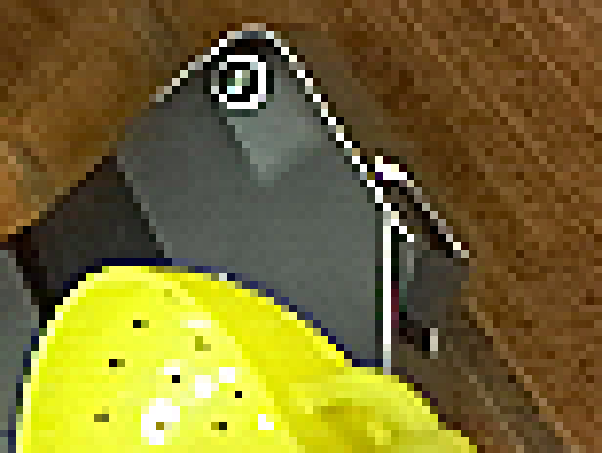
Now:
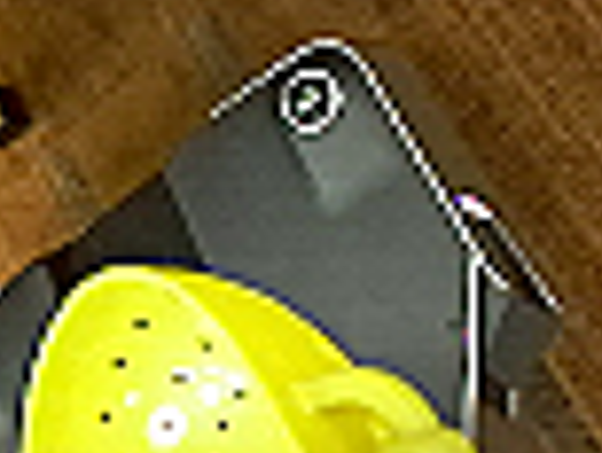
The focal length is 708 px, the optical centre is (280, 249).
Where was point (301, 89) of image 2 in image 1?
[230, 73]
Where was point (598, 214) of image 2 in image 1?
[509, 173]
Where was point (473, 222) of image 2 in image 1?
[386, 185]
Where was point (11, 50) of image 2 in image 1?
out of view
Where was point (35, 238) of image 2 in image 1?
out of view
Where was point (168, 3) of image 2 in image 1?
out of view
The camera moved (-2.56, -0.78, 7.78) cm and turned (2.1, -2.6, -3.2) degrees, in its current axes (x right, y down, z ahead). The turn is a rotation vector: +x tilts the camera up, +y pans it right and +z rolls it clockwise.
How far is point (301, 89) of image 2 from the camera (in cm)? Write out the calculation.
Same point in image 1: (230, 73)
Lens distortion: small
Corrected for the turn = (230, 73) rotated by (-2.1, 2.6, 3.2) degrees = (272, 99)
Shift in x = 272 − 301 = -29 px
Pixels from centre = 272 − 280 = -8 px
Depth = (focal length × move right − pixels from centre × move ahead) ÷ shift = (708 × (-2.56) − (-8) × 7.78) ÷ (-29) = (-1812.48 − (-62.24)) ÷ (-29) = -1750.24 ÷ (-29) = 60.4 cm
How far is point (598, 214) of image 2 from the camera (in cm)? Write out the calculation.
Same point in image 1: (509, 173)
Lens distortion: small
Corrected for the turn = (509, 173) rotated by (-2.1, 2.6, 3.2) degrees = (548, 212)
Shift in x = 548 − 598 = -50 px
Pixels from centre = 548 − 280 = 268 px
Depth = (focal length × move right − pixels from centre × move ahead) ÷ shift = (708 × (-2.56) − 268 × 7.78) ÷ (-50) = (-1812.48 − 2085.04) ÷ (-50) = -3897.52 ÷ (-50) = 78.0 cm
